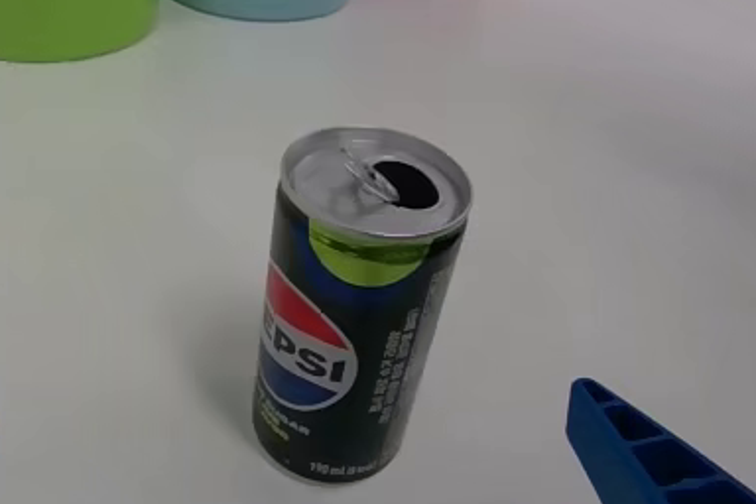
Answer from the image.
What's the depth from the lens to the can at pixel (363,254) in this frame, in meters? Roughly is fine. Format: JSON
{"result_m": 0.19}
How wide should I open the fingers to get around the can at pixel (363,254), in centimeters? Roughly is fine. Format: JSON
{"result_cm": 5}
